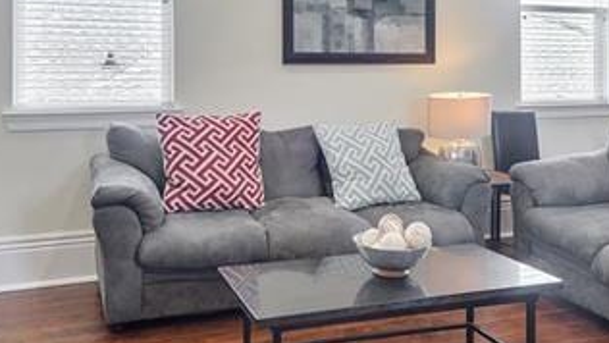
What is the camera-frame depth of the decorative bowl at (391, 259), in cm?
239.1
